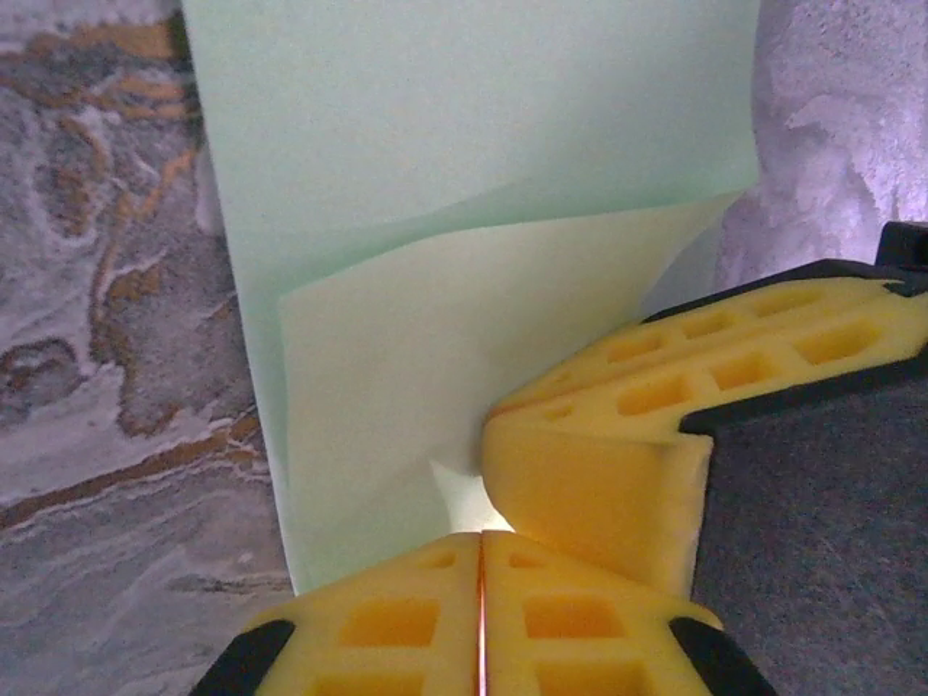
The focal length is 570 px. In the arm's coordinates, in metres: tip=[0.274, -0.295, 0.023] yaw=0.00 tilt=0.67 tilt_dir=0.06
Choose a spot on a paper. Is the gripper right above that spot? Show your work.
Paper: at (374, 126)
Where the gripper would land: (447, 533)
Offset right in the picture: about -0.010 m
Offset up in the picture: about 0.066 m
Picture right, in the arm's axes = (cos(yaw), sin(yaw)) = (cos(0.00), sin(0.00)) = (1.000, 0.000)
Picture up, in the arm's axes = (-sin(yaw), cos(yaw)) = (0.000, 1.000)
Move = offset right * picture right + offset up * picture up = -0.010 * (1.000, 0.000) + 0.066 * (0.000, 1.000) = (-0.010, 0.066) m
Goal = tip + move = (0.274, -0.295) + (-0.010, 0.066) = (0.264, -0.229) m
Length of the move = sqrt((-0.010)^2 + 0.066^2) = 0.067 m
Lined up (within 0.02 m)? 0.067 >= 0.02, so no
